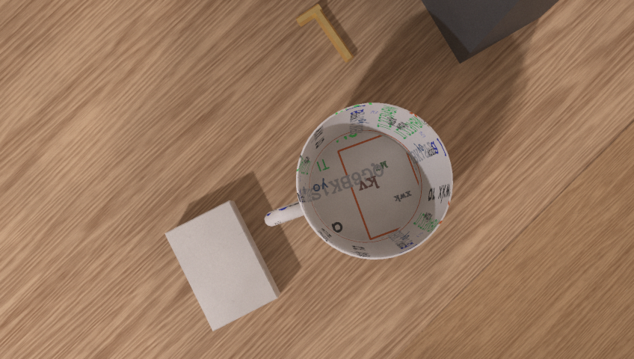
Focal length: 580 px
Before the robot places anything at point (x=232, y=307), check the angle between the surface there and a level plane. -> 0 degrees
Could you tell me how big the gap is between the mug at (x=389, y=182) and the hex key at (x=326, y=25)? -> 5.4 centimeters
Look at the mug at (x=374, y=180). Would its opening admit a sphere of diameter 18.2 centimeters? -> No
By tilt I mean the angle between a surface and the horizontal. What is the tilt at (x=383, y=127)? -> 81 degrees
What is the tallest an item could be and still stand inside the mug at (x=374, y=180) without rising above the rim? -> 7.6 centimeters
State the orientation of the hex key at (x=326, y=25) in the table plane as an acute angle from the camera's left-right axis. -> 56 degrees
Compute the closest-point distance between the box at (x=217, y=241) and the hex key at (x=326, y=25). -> 13.8 centimeters
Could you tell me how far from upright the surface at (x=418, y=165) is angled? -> 11 degrees
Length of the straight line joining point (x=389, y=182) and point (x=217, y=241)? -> 13.7 centimeters
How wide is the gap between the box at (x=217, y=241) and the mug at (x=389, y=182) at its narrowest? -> 2.1 centimeters
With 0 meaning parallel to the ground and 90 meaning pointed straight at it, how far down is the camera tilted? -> 86 degrees
